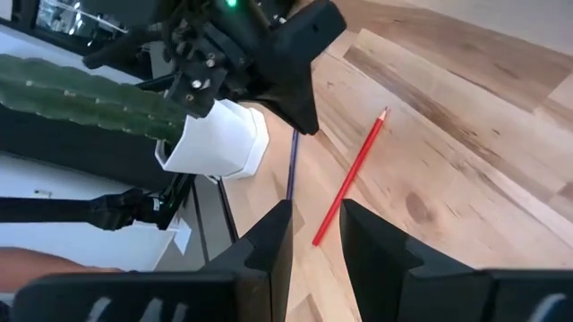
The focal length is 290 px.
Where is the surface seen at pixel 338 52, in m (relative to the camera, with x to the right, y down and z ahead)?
(0.065, -0.153, 0.405)

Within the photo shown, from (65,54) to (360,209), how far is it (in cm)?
395.5

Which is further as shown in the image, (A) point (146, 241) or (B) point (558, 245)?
(A) point (146, 241)

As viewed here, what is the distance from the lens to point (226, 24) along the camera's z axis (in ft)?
0.659

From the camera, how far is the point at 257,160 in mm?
483

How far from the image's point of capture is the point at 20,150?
7.746ft

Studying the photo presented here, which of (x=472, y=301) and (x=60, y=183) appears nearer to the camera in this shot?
(x=472, y=301)

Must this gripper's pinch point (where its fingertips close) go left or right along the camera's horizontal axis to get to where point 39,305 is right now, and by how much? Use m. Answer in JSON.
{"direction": "left", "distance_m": 0.042}

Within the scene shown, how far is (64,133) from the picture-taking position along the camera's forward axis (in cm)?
254.4

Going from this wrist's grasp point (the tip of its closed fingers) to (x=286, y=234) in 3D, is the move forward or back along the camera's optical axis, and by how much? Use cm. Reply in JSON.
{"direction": "back", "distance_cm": 3.2}

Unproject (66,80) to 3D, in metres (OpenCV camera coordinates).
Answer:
(-0.278, -0.100, 0.355)

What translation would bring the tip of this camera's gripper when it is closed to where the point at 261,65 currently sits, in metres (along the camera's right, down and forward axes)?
(-0.032, -0.087, 0.099)

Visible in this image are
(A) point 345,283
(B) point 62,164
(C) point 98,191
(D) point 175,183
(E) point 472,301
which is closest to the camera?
(E) point 472,301

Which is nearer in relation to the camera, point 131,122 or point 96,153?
point 131,122

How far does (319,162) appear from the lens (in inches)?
14.78

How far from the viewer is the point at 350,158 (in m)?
0.336

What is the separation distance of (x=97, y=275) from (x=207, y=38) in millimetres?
196

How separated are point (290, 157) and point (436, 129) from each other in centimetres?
21.0

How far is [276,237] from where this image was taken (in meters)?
0.073

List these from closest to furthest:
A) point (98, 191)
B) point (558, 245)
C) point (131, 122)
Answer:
point (558, 245)
point (131, 122)
point (98, 191)

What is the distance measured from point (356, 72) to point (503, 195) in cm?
22.0

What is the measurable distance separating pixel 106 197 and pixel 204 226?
6.626 feet

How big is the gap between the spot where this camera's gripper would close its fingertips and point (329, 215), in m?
0.231

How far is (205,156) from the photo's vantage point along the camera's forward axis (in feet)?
1.414

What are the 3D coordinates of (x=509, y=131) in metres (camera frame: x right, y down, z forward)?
(0.165, -0.023, 0.219)

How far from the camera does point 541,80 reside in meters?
0.212

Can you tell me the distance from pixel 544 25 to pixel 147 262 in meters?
3.708
